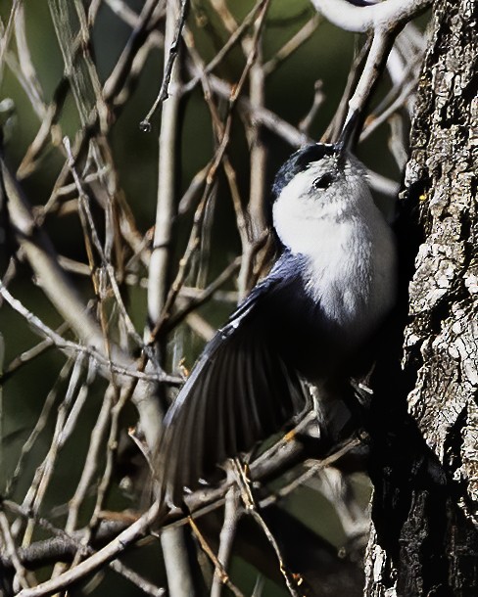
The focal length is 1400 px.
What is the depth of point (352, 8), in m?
0.472
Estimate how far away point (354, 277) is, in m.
0.435
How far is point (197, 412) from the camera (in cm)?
44.1
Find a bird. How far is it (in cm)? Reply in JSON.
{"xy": [289, 317], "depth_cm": 44.9}
